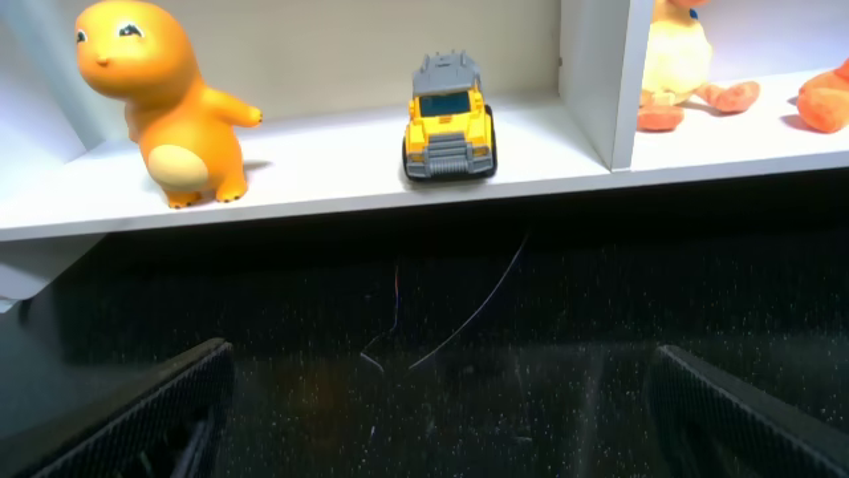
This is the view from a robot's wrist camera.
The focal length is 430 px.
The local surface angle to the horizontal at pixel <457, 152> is 78 degrees.
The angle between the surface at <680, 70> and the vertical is 20 degrees.
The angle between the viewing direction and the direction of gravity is 56 degrees.
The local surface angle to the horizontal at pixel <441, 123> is 25 degrees.
